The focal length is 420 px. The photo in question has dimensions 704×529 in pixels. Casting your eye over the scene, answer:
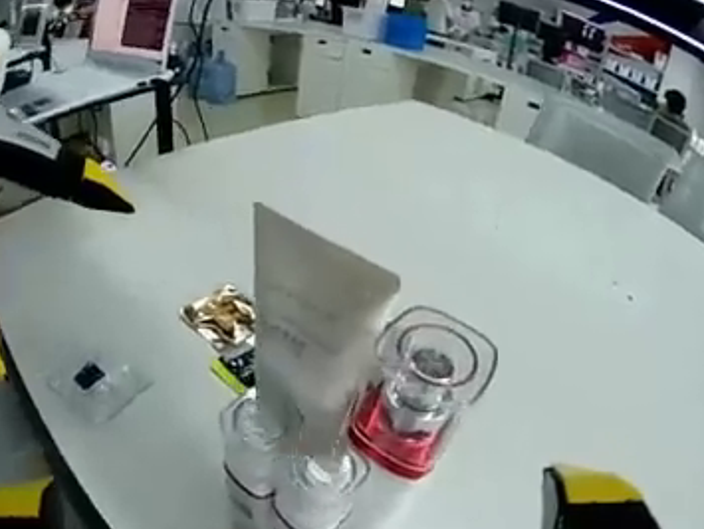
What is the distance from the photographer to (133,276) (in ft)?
1.238

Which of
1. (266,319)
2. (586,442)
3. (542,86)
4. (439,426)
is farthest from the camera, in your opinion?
(542,86)

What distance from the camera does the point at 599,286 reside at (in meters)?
0.503

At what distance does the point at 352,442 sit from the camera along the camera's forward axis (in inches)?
5.87

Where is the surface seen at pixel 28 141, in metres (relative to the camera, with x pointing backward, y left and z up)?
(-0.197, 0.199, 0.083)

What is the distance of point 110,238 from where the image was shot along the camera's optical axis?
1.390ft

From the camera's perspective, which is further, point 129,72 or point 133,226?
point 129,72

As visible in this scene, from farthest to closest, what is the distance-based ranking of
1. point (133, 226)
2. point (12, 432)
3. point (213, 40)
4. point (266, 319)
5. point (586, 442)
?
point (213, 40), point (133, 226), point (586, 442), point (12, 432), point (266, 319)

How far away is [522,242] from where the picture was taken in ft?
1.826

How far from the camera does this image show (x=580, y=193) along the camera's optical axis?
79.9 centimetres

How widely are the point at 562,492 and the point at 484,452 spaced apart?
0.217 metres

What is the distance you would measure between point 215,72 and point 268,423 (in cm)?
367.3

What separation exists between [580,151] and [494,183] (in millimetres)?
649

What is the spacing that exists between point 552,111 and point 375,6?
2031mm

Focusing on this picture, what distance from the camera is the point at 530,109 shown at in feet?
6.778

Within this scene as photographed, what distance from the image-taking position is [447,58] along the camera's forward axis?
2.579 metres

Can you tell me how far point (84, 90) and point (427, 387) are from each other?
655 millimetres

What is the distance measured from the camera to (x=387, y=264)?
459mm

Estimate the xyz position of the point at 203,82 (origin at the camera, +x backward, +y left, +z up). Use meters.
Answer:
(-3.269, 1.259, 1.635)

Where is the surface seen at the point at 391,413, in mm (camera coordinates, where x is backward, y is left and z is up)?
(-141, -15, -52)

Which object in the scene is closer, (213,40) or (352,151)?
(352,151)

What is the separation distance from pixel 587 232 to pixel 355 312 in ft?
2.148

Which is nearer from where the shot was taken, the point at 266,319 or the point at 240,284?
the point at 266,319
